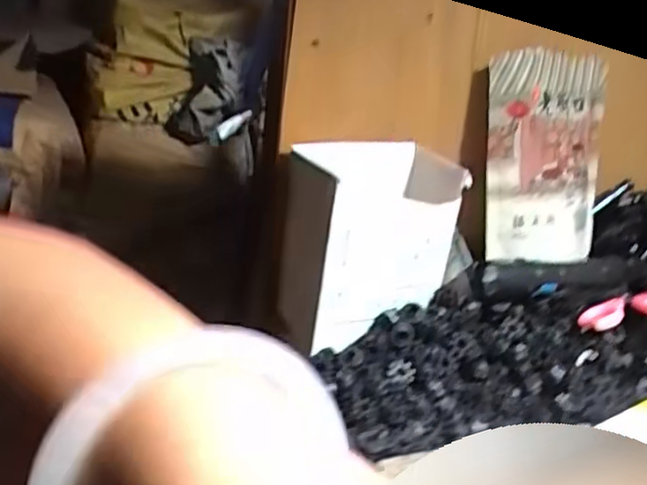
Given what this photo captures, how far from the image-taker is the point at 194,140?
1.02 metres

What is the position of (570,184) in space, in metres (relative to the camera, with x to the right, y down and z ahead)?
(0.224, -0.052, 0.618)

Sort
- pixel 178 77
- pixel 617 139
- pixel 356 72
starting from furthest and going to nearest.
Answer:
1. pixel 178 77
2. pixel 617 139
3. pixel 356 72

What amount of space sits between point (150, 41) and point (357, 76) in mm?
501

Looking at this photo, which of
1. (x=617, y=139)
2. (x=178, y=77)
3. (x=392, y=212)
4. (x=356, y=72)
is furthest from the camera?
(x=178, y=77)

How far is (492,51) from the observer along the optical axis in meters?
0.61

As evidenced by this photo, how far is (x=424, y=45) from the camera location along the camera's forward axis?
598mm

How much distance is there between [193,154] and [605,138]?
0.59 m

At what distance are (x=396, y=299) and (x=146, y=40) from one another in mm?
656

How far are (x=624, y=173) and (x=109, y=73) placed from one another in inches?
27.82

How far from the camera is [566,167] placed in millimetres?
613

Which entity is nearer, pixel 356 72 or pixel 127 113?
pixel 356 72

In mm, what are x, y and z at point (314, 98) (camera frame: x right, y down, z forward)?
(-8, -131, 619)

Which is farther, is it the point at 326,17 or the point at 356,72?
the point at 356,72

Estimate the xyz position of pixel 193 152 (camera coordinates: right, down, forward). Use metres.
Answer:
(-0.197, -0.138, 1.036)

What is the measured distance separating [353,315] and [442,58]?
25.1cm

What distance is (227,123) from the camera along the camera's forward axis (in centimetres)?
52.5

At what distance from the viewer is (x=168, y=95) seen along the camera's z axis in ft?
3.51

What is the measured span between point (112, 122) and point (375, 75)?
55.6 centimetres

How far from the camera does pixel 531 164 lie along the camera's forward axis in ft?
1.98

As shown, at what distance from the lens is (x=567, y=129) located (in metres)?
0.61

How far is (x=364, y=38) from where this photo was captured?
1.858ft
